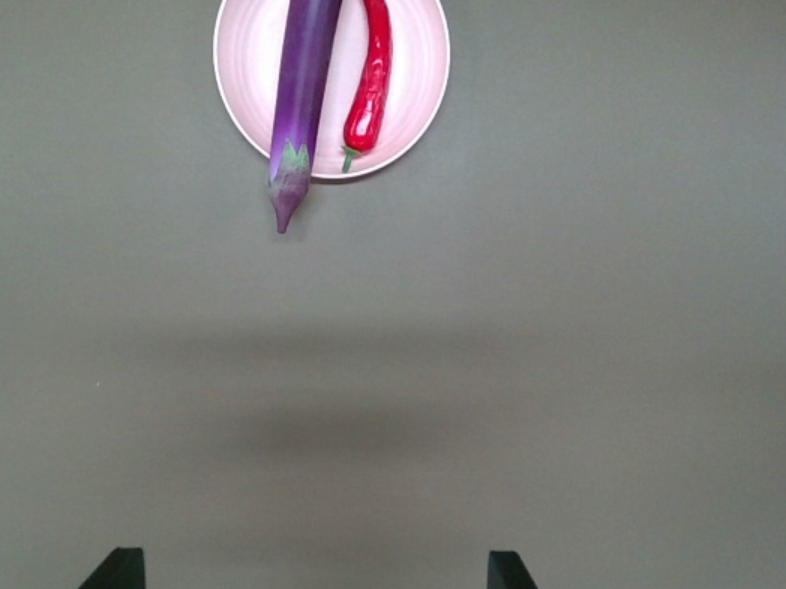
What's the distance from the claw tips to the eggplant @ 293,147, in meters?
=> 0.371
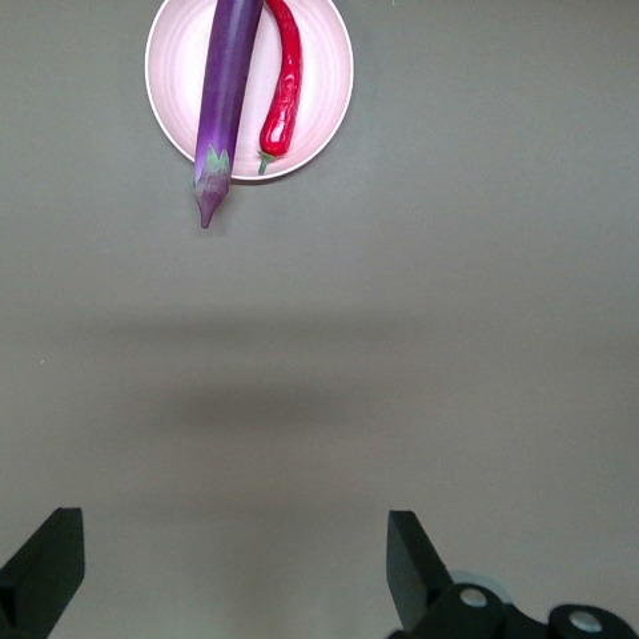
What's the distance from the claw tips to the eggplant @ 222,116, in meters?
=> 0.392
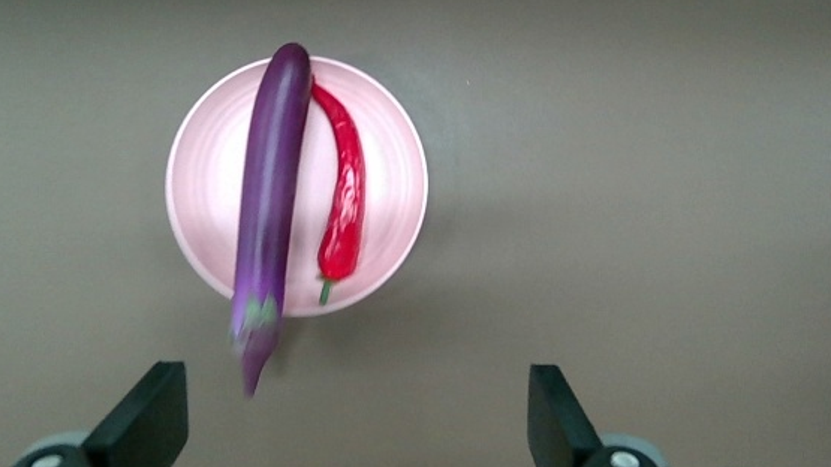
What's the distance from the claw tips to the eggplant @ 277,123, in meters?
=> 0.270
